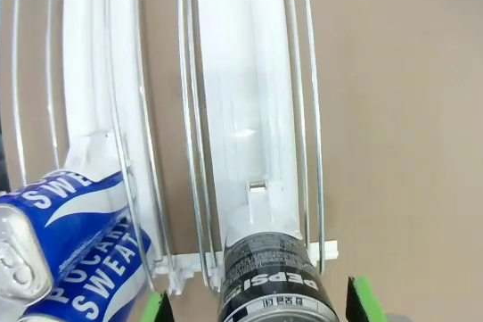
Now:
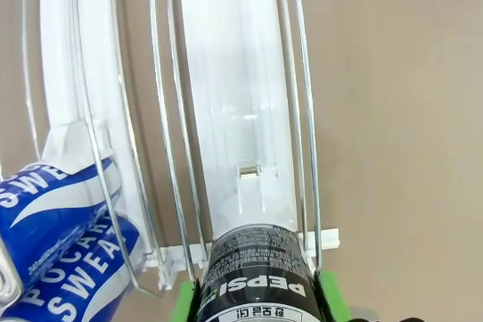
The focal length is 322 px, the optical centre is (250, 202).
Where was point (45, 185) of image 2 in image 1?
[73, 190]
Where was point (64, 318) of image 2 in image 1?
[88, 315]
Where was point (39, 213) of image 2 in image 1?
[69, 216]
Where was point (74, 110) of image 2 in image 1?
[93, 121]
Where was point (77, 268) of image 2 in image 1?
[97, 270]
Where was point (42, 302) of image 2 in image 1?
[66, 300]
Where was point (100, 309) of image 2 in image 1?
[119, 308]
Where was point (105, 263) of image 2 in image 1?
[123, 267]
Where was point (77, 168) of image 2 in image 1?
[100, 176]
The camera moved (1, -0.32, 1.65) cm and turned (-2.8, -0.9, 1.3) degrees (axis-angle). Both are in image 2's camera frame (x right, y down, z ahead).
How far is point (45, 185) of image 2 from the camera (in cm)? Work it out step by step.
Match in image 1: (73, 190)
Lens distortion: too large to triangulate
Depth ≈ 13.9 cm
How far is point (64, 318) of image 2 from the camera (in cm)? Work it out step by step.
Match in image 1: (88, 315)
Lens distortion: too large to triangulate
Depth ≈ 12.6 cm
